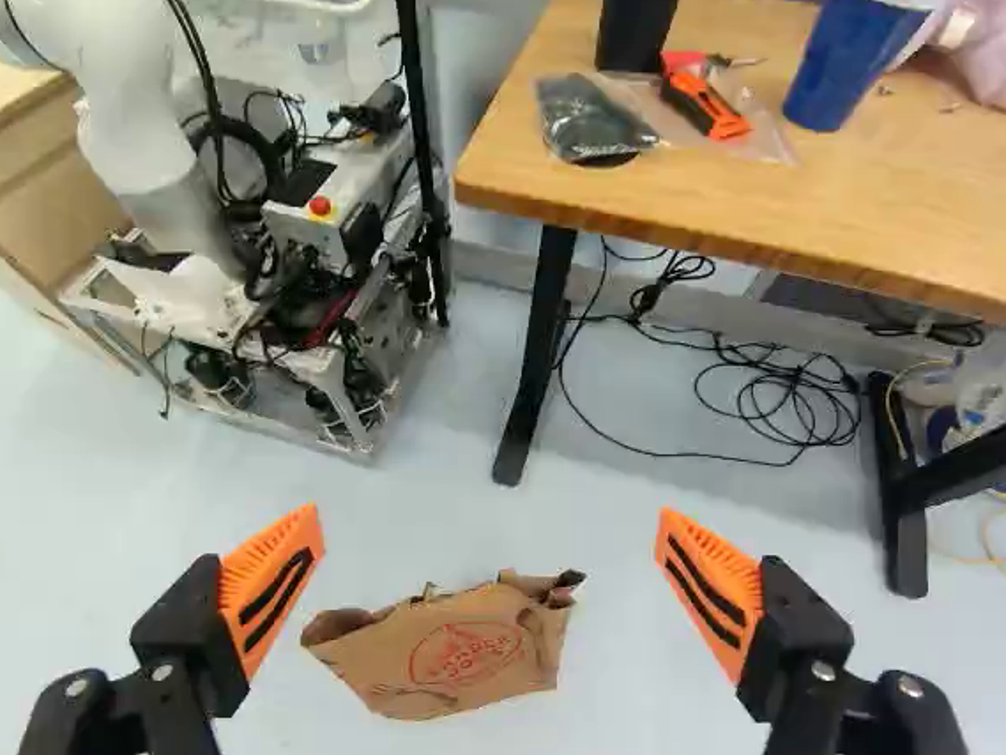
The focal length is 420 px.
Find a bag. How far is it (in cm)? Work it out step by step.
Position in the image: (419, 671)
Edges: (334, 674), (568, 620)
Size in pixels = √((568 - 334)² + (674 - 620)²) = 240 px
Actual size ≈ 32.6 cm
Depth = focal length × actual size / size in pixels = 420 × 32.6 / 240 = 57.0 cm
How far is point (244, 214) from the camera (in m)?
0.615
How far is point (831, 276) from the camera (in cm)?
34.4
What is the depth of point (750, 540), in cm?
89.6
